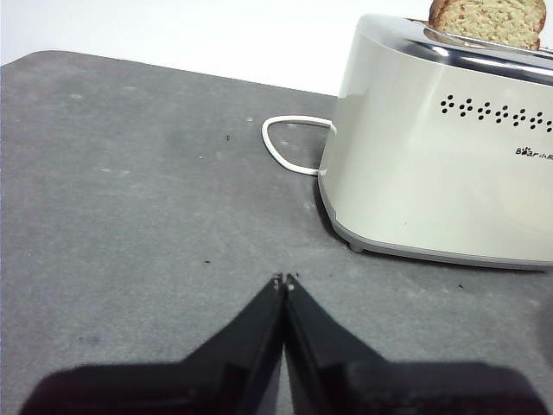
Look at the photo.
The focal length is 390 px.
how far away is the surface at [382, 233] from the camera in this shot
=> The camera sees the surface at [382, 233] at a depth of 33.2 cm.
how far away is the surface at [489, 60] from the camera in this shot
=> The camera sees the surface at [489, 60] at a depth of 25.5 cm.
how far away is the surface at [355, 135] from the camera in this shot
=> The camera sees the surface at [355, 135] at a depth of 32.0 cm.
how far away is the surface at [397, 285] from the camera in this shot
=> The camera sees the surface at [397, 285] at a depth of 32.8 cm.
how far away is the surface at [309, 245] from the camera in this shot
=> The camera sees the surface at [309, 245] at a depth of 35.5 cm.
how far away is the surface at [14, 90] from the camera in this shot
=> The camera sees the surface at [14, 90] at a depth of 51.3 cm.
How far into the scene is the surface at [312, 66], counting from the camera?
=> The depth of the surface at [312, 66] is 75.4 cm.
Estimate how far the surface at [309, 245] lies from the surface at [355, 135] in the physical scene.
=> In the real scene, the surface at [355, 135] and the surface at [309, 245] are separated by 10.5 cm, point to point.
